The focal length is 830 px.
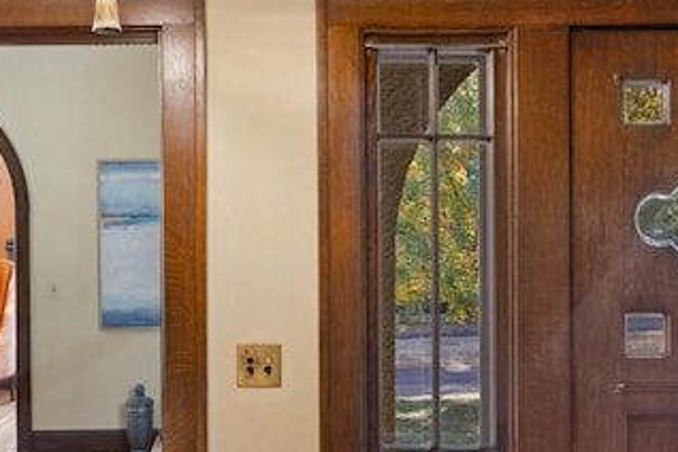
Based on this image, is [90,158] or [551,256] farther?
[90,158]

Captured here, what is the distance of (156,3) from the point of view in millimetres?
2110

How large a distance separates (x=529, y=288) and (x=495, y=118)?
17.7 inches

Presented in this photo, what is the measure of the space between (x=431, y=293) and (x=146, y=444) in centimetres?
409

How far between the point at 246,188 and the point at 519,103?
0.73 m

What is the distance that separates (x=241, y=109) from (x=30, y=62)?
4.21m

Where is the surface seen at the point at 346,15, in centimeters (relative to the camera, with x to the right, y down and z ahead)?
(2, -54, 214)

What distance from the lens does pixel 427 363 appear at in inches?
86.9

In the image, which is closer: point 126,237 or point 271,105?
point 271,105

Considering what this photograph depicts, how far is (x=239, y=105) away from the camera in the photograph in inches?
83.5

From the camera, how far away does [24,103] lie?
5.76 meters

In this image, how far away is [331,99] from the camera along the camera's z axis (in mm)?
2131

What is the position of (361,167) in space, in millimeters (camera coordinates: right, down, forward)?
(54, -150, 2142)

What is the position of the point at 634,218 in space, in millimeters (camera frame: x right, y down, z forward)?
(754, -19, 2224)

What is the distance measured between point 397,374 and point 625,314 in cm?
60

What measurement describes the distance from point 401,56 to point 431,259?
0.54 meters

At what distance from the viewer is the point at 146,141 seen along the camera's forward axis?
5924 millimetres

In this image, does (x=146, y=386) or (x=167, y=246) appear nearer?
(x=167, y=246)

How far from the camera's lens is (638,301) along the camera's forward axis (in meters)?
2.22

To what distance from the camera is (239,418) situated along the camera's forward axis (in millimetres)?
2116

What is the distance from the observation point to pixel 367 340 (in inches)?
84.9
